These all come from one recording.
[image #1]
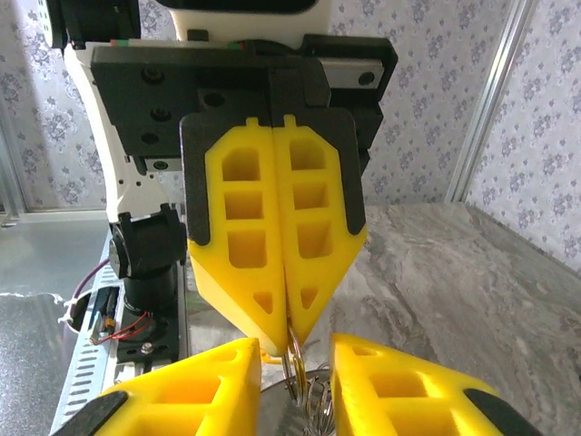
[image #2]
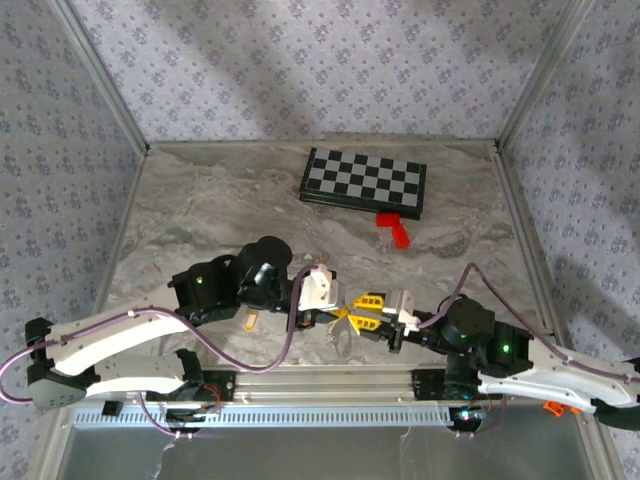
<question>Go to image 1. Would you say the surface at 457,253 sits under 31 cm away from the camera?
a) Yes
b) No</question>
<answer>b) No</answer>
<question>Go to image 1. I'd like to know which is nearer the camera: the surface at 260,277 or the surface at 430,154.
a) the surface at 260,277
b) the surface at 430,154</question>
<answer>a) the surface at 260,277</answer>
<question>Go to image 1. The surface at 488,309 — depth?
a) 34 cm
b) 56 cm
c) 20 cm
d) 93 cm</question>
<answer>b) 56 cm</answer>
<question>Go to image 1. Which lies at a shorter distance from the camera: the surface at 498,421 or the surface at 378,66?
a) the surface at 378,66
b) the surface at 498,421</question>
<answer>b) the surface at 498,421</answer>
